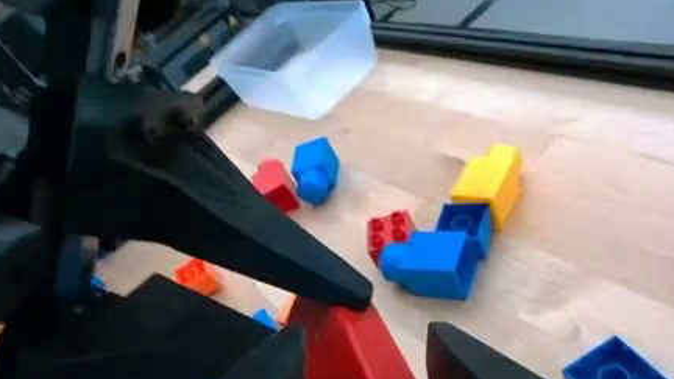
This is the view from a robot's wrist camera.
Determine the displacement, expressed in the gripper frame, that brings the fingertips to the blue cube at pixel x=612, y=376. right: 12.9 cm, down: 8.2 cm, forward: 10.8 cm
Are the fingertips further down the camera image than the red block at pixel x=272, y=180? yes
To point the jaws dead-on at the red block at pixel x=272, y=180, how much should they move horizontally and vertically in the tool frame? left: 5.3 cm, down: 4.3 cm
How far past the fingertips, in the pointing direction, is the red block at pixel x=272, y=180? 36.0 cm
